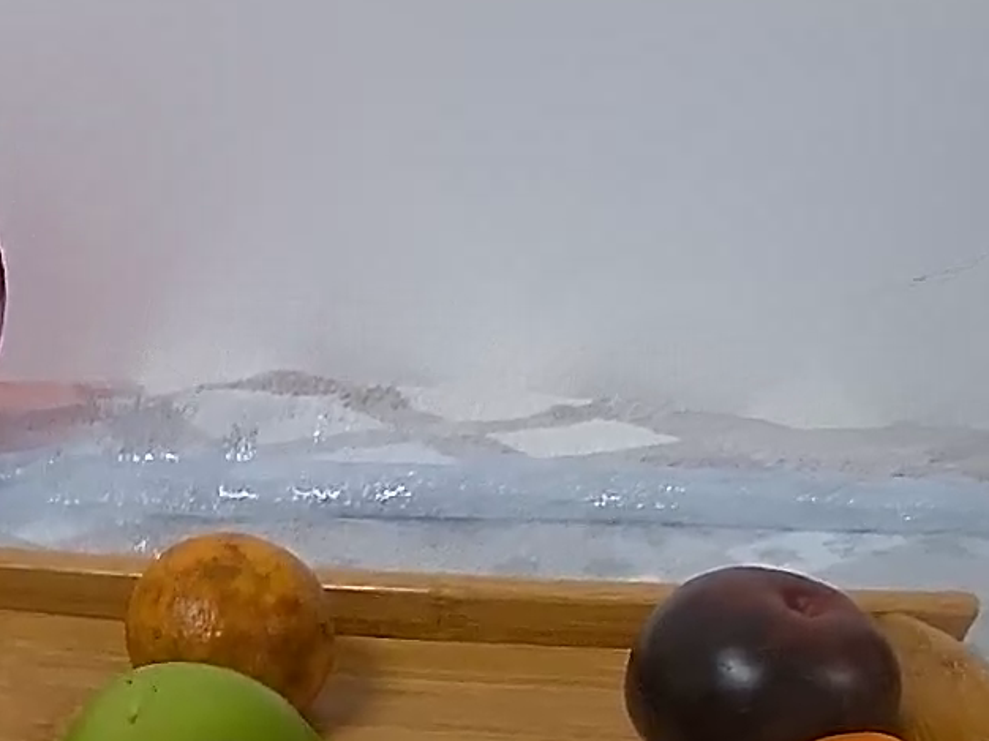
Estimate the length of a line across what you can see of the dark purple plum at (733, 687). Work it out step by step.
Physical size: about 6.0 cm
Endpoints: (641, 738), (867, 614)
Size in pixels = sqrt((867 - 641)^2 + (738 - 614)^2) = 258 px
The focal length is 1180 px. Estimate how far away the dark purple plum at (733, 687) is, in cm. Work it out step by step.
Depth = focal length * physical size / size in pixels = 1180 * 6.0 / 258 = 27.4 cm
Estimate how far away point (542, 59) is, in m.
0.608
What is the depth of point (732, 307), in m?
0.657
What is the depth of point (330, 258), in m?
0.650
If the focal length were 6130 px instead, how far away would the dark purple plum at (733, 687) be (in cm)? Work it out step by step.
Depth = focal length * physical size / size in pixels = 6130 * 6.0 / 258 = 142.6 cm
